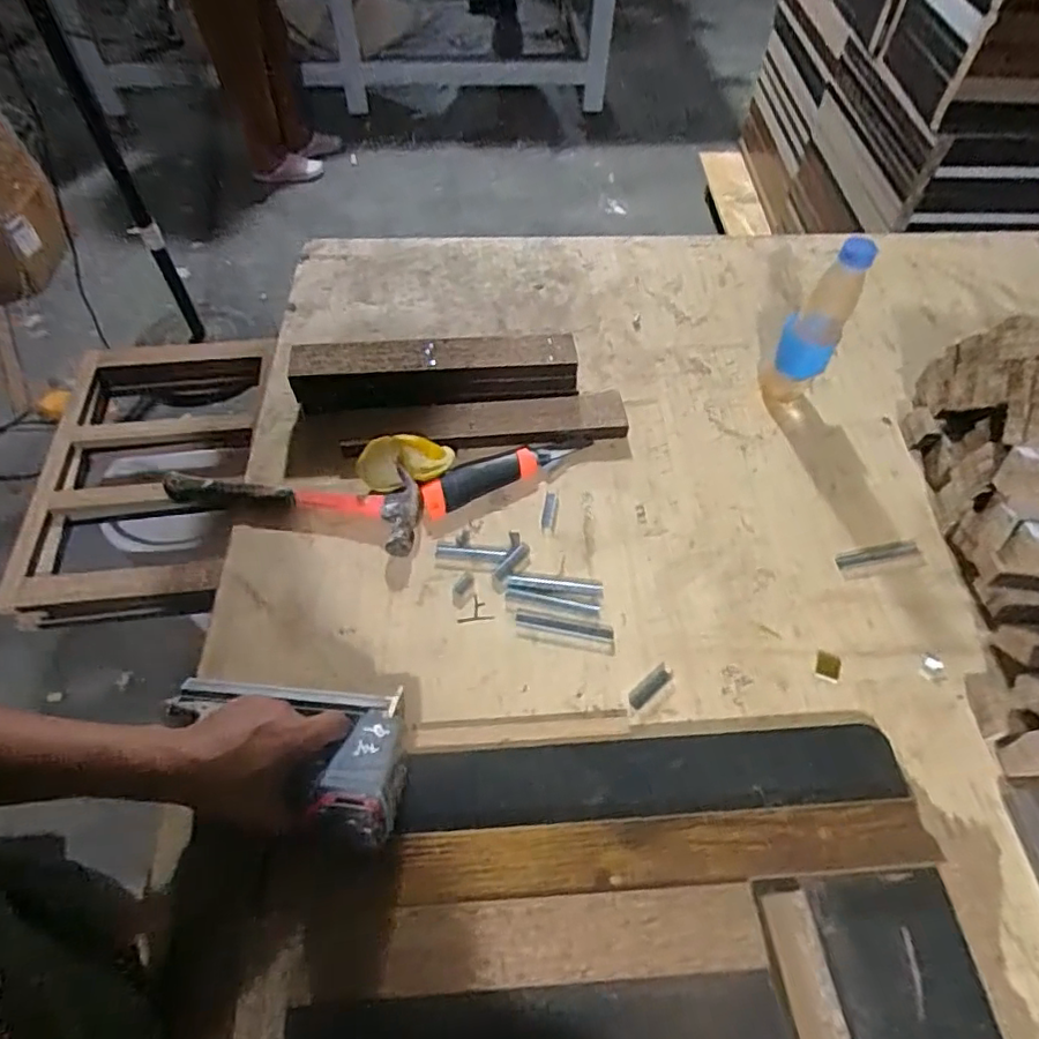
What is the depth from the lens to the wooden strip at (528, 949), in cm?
44.2
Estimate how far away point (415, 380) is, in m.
0.703
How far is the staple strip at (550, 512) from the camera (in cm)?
67.8
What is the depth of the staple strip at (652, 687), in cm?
57.6
